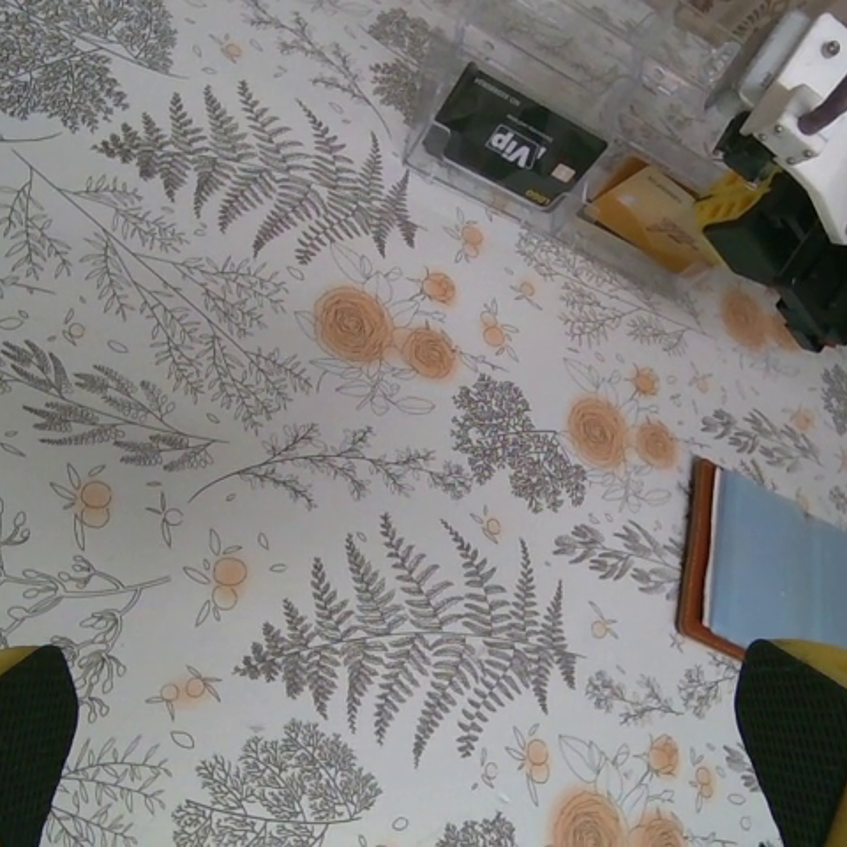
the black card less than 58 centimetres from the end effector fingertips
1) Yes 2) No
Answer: 1) Yes
